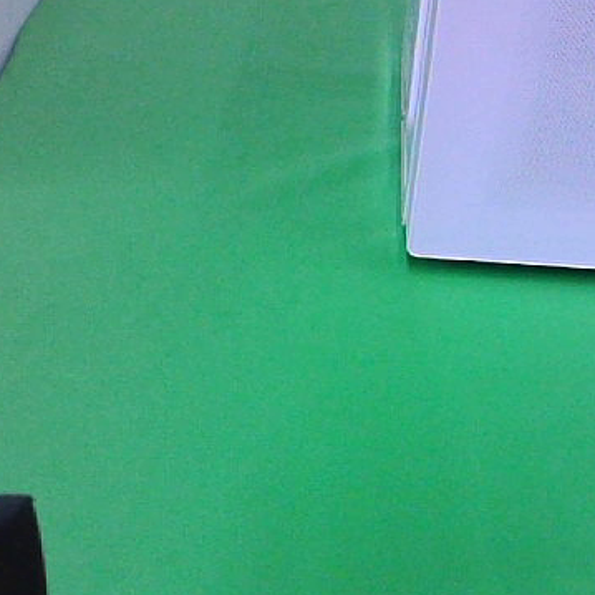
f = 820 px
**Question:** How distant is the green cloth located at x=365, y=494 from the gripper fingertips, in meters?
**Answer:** Distance is 0.279 m.

